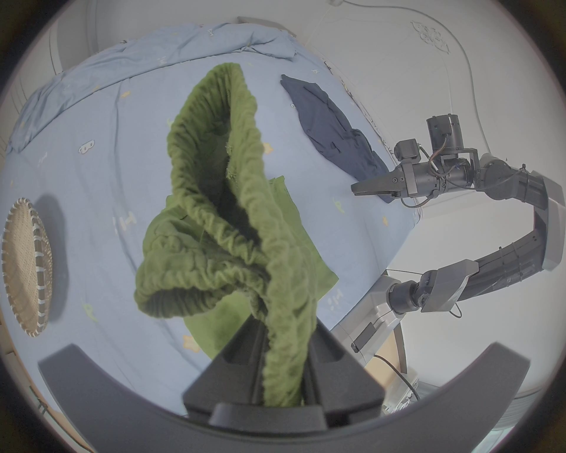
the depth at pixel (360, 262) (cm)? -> 38.5
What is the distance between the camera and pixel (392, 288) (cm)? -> 35.6
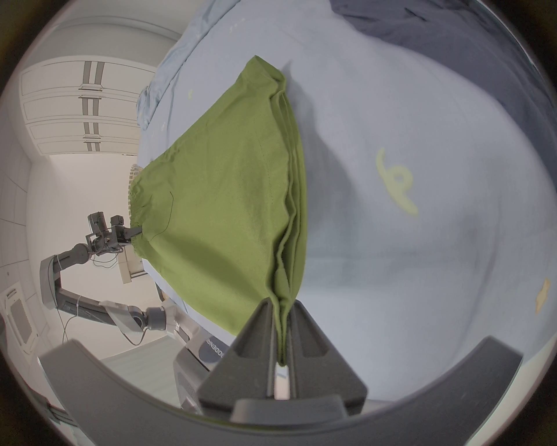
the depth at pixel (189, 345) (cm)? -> 25.5
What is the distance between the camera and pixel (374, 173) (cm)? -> 9.4
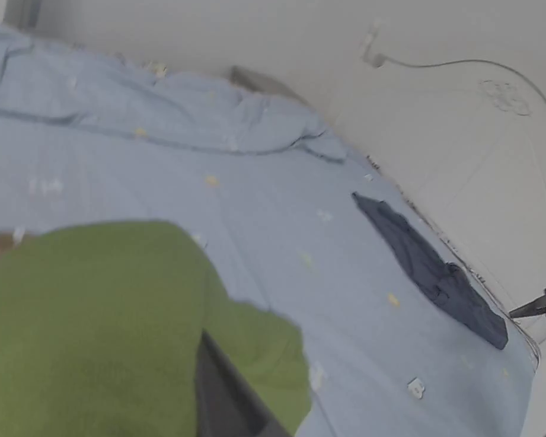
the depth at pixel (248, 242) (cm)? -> 52.6
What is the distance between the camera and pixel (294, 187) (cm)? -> 80.4
